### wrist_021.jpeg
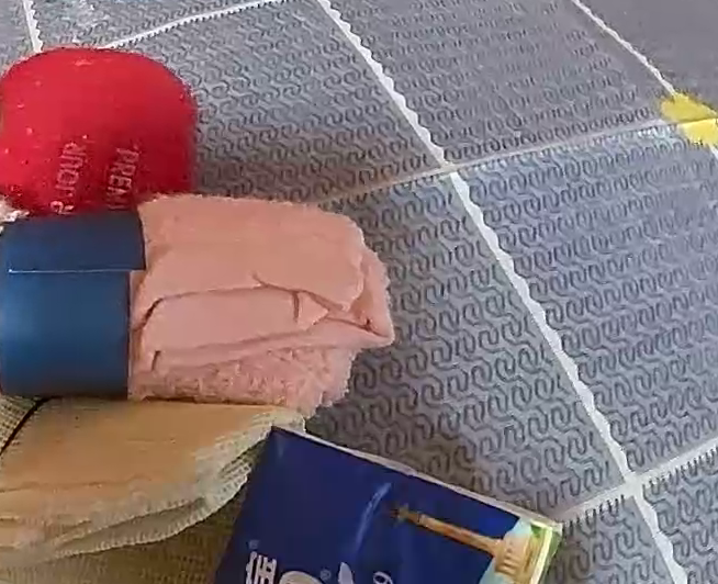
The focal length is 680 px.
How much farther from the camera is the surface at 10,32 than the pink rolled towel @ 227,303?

The extra depth of the surface at 10,32 over the pink rolled towel @ 227,303 is 11.2 centimetres.

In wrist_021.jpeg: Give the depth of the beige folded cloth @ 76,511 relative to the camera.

The depth at the beige folded cloth @ 76,511 is 10.5 centimetres.

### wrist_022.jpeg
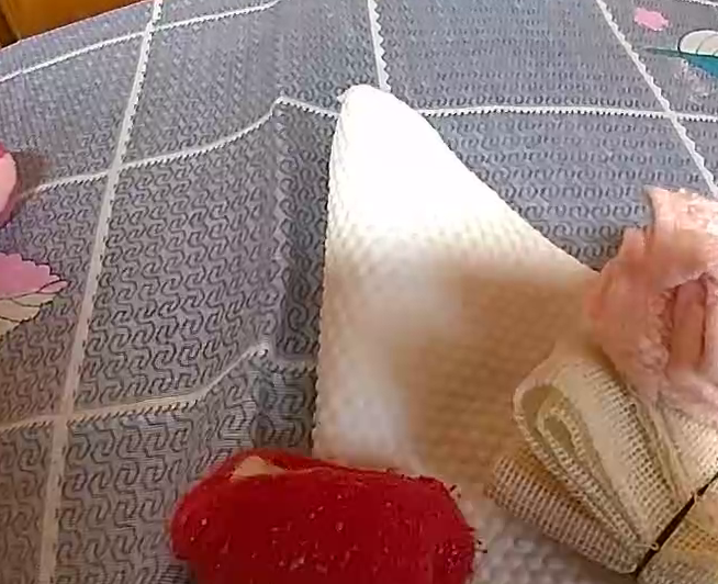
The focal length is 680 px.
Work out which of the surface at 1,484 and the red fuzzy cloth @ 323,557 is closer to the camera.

Looking at the surface at 1,484 and the red fuzzy cloth @ 323,557, what sits nearer the lens is the red fuzzy cloth @ 323,557.

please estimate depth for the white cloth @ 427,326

The camera's distance to the white cloth @ 427,326 comes out to 15.3 centimetres.

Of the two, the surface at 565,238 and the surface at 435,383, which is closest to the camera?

In the depth comparison of the surface at 565,238 and the surface at 435,383, the closer one is the surface at 435,383.

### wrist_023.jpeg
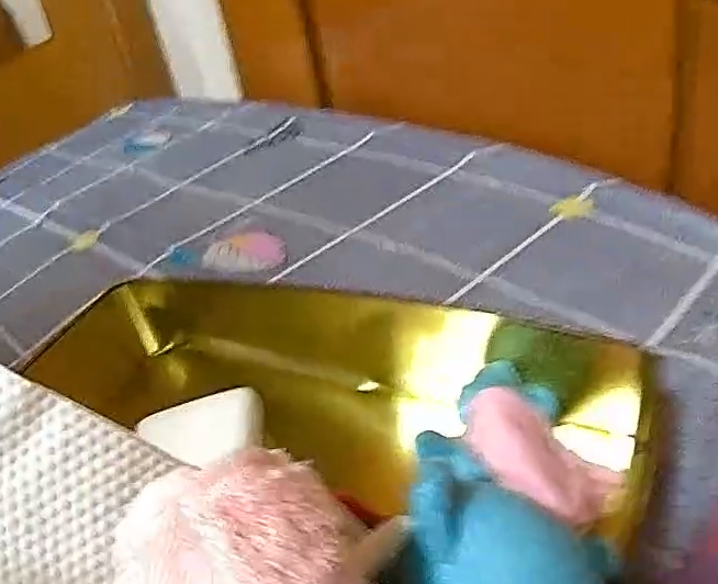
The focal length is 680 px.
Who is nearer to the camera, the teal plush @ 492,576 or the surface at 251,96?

Comparing the teal plush @ 492,576 with the surface at 251,96, the nearer to the camera is the teal plush @ 492,576.

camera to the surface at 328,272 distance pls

The camera sees the surface at 328,272 at a depth of 41.7 centimetres.

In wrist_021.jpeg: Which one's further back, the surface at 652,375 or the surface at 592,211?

Looking at the surface at 652,375 and the surface at 592,211, the one further back is the surface at 592,211.

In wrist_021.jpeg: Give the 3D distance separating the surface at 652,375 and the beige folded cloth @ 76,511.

From the surface at 652,375 to the beige folded cloth @ 76,511 it is 14.8 centimetres.

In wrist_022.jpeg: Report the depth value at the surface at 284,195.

From where the picture was taken, the surface at 284,195 is about 20.8 centimetres away.

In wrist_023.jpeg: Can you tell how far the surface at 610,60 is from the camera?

Along the camera's viewing axis, the surface at 610,60 is 45.8 centimetres out.

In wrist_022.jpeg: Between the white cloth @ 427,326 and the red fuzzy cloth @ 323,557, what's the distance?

Between the white cloth @ 427,326 and the red fuzzy cloth @ 323,557, the distance is 6.8 centimetres.

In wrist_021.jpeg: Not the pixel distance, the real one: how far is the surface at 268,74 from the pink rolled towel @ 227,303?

Taking depth into account, the surface at 268,74 and the pink rolled towel @ 227,303 are 12.7 centimetres apart.

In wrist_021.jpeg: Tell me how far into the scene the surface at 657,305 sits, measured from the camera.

The surface at 657,305 lies at roughly 18.6 centimetres from the camera.

